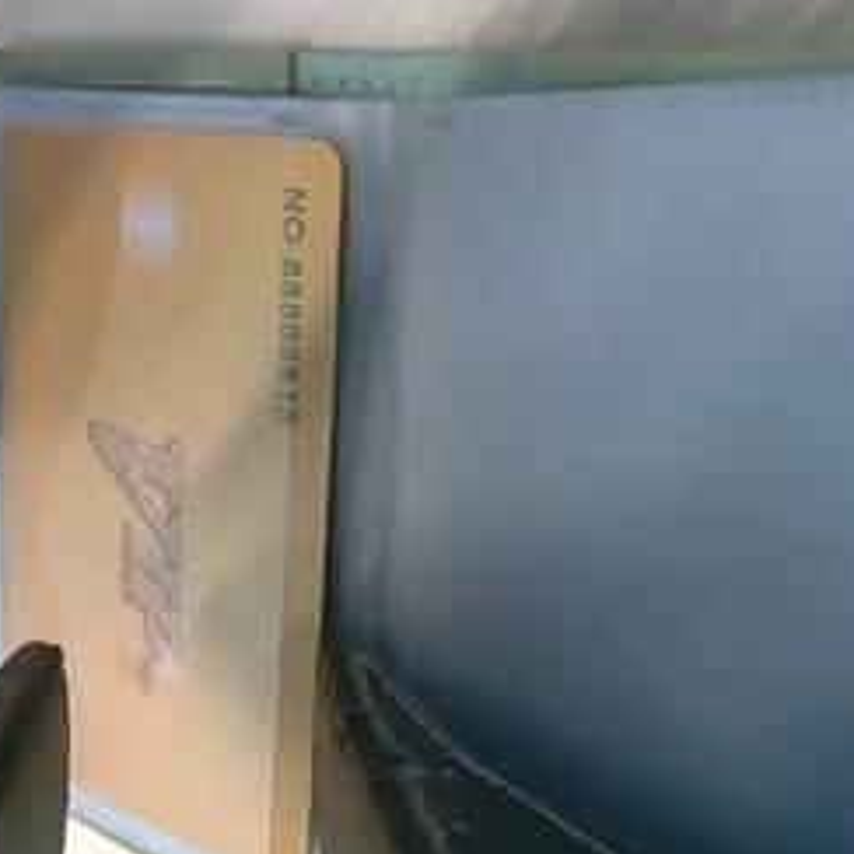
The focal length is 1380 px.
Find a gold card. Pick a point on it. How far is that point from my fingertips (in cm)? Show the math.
Where the fingertips would meet: at (192, 670), depth ~ 14.9 cm
Gold card: at (169, 260), depth ~ 15.4 cm
Forward = object depth - fingertip depth = 15.4 - 14.9 = 0.5 cm
Right of the fingertips ~ -0.3 cm
Down from the fingertips ~ -4.5 cm
Straight-line distance = sqrt(forward**2 + right**2 + down**2) = sqrt(0.5**2 + (-0.3)**2 + (-4.5)**2) = 4.5 cm
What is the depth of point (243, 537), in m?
0.152
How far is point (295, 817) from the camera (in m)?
0.153
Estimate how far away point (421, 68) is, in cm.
13.6
